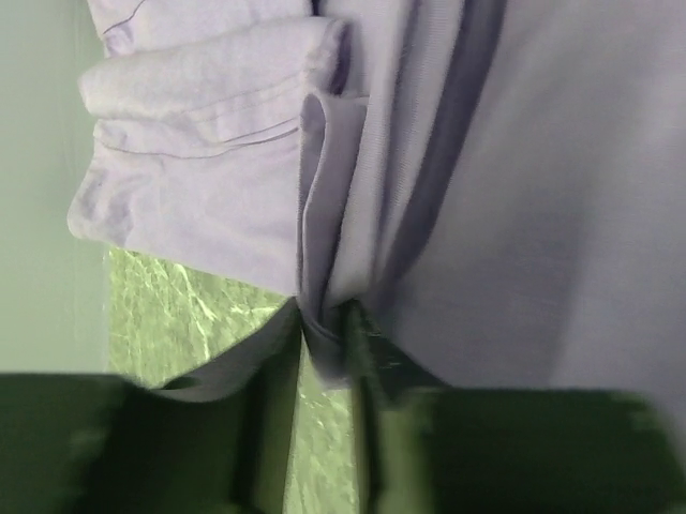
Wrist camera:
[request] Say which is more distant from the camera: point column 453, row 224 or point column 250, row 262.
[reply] Point column 250, row 262 is the more distant one.
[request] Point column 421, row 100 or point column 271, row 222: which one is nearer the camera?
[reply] That would be point column 421, row 100.
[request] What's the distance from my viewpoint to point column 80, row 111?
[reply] The camera is 33.3 cm from point column 80, row 111.
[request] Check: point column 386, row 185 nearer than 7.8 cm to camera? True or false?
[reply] false
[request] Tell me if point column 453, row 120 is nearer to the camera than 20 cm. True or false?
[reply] true
